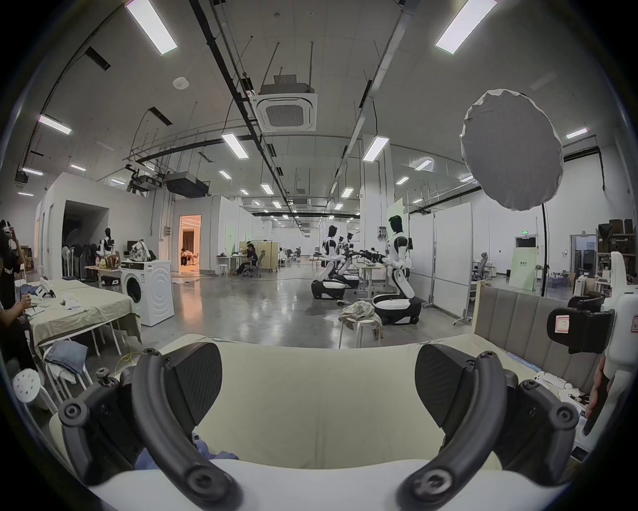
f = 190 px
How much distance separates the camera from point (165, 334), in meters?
1.615m
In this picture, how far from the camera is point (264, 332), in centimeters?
219.1cm
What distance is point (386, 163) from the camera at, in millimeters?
5930mm
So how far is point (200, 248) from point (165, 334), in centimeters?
571.4cm
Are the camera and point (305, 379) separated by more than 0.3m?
yes
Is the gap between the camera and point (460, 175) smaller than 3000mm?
no
